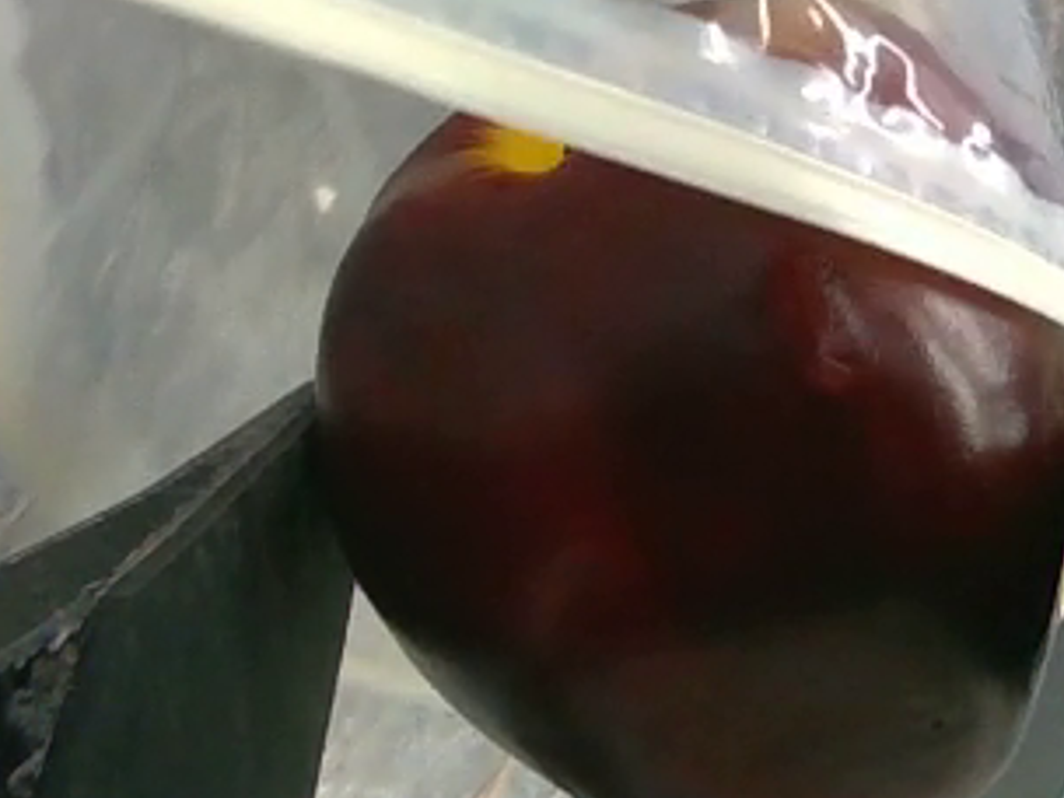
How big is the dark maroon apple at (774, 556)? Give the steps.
Actual size: about 6.7 cm
Edges: (319, 407), (1041, 644)
Size in pixels = sqrt((1041 - 319)^2 + (644 - 407)^2) = 760 px
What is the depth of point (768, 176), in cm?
10.5
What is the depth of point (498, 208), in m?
0.111
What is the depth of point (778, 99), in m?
0.110
